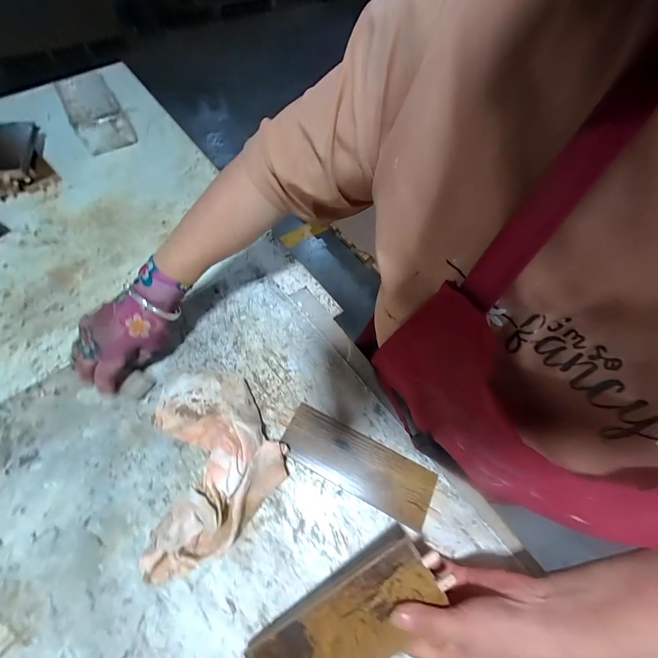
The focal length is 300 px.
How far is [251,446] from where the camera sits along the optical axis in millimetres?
328

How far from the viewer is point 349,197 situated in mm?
283

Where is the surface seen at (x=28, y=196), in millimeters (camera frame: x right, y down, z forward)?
(-628, -277, 617)

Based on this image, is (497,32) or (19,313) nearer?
(497,32)

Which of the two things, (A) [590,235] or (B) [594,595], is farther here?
(B) [594,595]

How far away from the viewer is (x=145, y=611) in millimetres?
298

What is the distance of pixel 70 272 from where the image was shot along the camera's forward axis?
0.52 metres

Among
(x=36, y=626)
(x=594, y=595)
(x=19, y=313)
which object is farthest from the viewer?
(x=19, y=313)

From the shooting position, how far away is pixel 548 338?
0.582ft

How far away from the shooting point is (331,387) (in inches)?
16.01

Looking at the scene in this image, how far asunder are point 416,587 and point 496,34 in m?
0.38

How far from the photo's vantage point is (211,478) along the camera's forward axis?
0.997ft

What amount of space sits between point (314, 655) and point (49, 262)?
693 mm

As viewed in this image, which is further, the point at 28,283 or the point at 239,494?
the point at 28,283

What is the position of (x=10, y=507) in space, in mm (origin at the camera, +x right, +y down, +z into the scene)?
(-365, 205, 338)

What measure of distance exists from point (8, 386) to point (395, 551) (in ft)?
1.79

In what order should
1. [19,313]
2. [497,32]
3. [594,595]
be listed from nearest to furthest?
[497,32]
[594,595]
[19,313]

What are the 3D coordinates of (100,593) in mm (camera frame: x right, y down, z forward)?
(-235, 273, 304)

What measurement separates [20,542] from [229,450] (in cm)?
25.1

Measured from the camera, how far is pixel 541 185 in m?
0.14

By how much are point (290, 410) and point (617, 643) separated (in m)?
0.33

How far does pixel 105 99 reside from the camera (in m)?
0.69

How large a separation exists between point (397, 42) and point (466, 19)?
1.61 inches
